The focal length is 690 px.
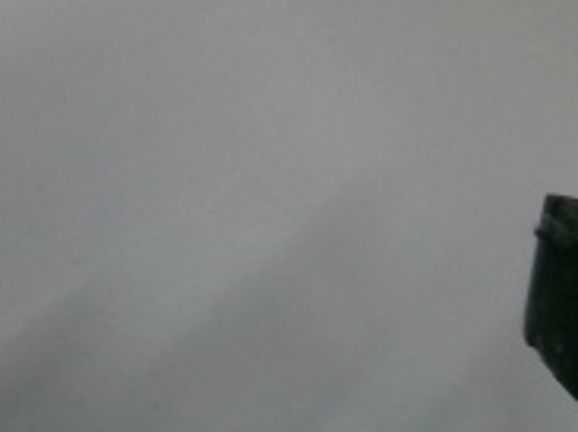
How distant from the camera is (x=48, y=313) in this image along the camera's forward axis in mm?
124

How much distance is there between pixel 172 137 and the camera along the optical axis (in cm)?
14.7

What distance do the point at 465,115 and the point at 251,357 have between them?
77 mm

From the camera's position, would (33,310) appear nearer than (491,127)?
Yes

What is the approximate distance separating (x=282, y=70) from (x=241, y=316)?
6.2 cm

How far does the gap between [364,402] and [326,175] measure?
48 mm

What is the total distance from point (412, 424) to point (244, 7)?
4.05 inches

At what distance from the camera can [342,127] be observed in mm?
157

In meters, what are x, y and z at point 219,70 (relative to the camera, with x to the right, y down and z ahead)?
(-0.016, -0.034, 0.158)

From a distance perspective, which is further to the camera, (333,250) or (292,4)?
(292,4)

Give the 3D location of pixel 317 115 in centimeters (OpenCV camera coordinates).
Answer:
(0.6, -2.3, 15.7)

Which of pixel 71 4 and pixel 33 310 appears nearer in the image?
pixel 33 310

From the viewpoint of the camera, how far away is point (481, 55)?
175mm

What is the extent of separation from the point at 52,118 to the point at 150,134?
2.2cm

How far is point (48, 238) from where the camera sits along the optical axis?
13.1 centimetres

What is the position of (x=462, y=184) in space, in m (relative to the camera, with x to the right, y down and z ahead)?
(0.036, -0.007, 0.155)

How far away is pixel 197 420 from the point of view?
0.120 meters

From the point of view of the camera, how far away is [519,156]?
0.531 ft

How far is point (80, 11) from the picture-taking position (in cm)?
16.0

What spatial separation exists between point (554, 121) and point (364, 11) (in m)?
0.051

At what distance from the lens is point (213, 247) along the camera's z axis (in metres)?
0.137
